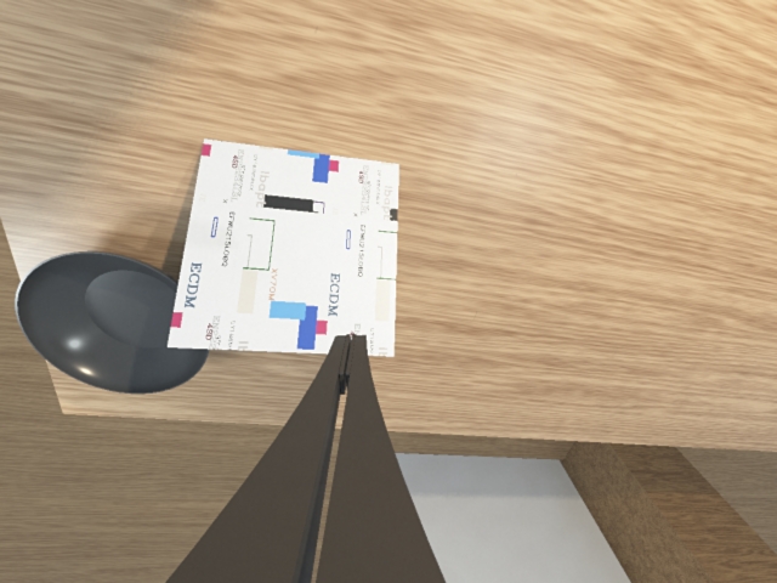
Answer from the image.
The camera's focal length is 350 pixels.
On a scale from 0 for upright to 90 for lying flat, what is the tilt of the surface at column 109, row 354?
51°.
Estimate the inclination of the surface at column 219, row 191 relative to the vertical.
48°.
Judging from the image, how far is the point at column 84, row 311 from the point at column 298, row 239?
21.8 cm.
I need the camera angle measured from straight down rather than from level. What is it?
30°.
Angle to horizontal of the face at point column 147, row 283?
1°.
